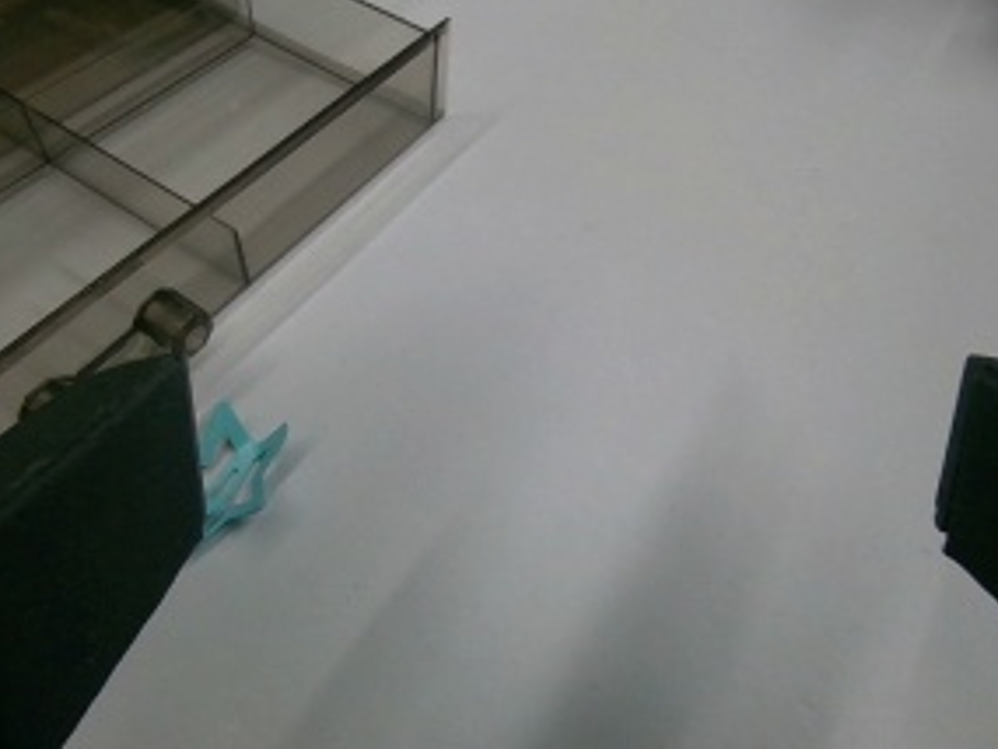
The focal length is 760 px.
Q1. gripper aperture needed for the small round knob at pixel [176, 323]? Tell me briefly.
A1. Roughly 0.014 m.

Q2. Straight-line distance, the small teal clip at pixel [236, 467] to the small round knob at pixel [176, 323]? Tell me briefly.
A2. Looks like 0.029 m.

